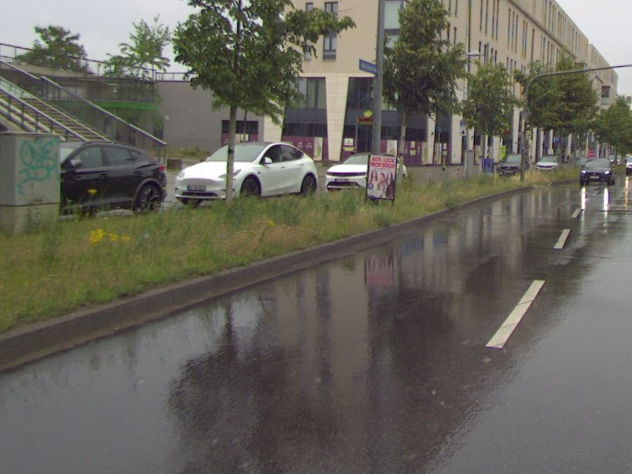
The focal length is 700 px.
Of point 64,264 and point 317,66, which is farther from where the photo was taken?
point 317,66

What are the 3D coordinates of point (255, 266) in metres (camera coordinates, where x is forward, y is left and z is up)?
(8.04, 0.66, -0.30)

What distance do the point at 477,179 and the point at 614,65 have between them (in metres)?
10.2

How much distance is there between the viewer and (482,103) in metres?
27.5

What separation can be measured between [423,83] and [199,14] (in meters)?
9.32

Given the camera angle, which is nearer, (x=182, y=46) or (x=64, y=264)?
(x=64, y=264)

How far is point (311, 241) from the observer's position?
9.79 meters

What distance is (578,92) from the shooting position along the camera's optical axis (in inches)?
1747

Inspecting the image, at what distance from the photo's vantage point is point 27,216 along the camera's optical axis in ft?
34.0

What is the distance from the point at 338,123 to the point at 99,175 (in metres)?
43.8

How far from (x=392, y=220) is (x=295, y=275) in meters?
3.41

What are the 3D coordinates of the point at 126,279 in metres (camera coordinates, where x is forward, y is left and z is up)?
(6.67, 1.69, -0.35)

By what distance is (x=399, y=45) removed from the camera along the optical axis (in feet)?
63.9

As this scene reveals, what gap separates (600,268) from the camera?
8707mm

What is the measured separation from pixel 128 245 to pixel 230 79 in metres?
5.54

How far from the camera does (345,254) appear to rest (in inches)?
403

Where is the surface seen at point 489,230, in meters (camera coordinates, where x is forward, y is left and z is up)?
(28.96, -7.32, 0.23)

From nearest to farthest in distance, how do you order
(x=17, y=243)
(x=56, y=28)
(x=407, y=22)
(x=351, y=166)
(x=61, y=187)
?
(x=17, y=243)
(x=61, y=187)
(x=407, y=22)
(x=351, y=166)
(x=56, y=28)

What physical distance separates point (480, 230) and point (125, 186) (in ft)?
58.9

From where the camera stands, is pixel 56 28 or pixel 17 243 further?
pixel 56 28

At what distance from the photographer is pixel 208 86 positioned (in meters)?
12.9

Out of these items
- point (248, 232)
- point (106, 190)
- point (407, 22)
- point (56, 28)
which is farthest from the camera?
point (56, 28)

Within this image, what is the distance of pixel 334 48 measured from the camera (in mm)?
55984
